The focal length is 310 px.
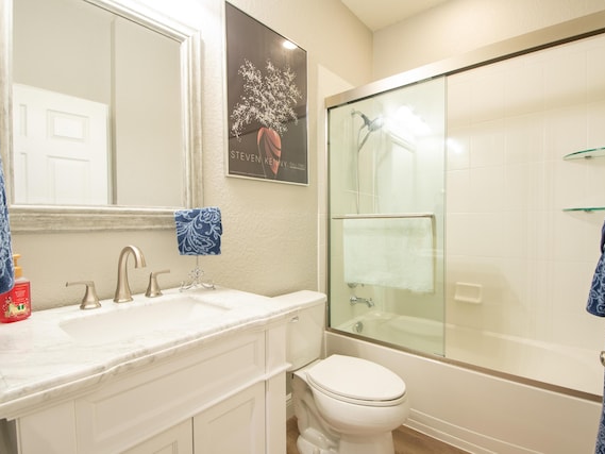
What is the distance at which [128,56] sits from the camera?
1167 millimetres

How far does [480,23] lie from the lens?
2.06 meters

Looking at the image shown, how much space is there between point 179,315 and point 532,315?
2.04m

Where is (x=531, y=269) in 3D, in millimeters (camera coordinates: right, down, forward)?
(1426, 265, 1910)

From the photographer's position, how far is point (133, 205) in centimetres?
116

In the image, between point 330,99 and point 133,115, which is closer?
point 133,115

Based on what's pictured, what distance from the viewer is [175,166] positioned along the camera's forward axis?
4.19 ft

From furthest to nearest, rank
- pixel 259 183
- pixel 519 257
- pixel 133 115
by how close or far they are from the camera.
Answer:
pixel 519 257, pixel 259 183, pixel 133 115

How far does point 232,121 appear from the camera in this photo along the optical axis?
1465mm

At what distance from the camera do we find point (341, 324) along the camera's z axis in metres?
2.04

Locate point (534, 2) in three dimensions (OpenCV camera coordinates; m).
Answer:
(1.42, -1.38, 1.88)

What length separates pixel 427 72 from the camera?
1.62 meters

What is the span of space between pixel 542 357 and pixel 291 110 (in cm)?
205

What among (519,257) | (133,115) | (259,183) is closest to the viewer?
(133,115)

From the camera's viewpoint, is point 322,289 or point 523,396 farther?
point 322,289

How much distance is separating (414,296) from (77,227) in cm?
169

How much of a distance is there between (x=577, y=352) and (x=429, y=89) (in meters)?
1.69

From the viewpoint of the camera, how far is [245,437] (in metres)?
0.92

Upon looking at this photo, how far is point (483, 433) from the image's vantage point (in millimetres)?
1469

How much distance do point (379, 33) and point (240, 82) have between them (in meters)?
1.64

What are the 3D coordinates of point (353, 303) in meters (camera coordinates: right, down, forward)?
(0.34, 0.51, 2.04)

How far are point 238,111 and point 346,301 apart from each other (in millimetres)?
1334
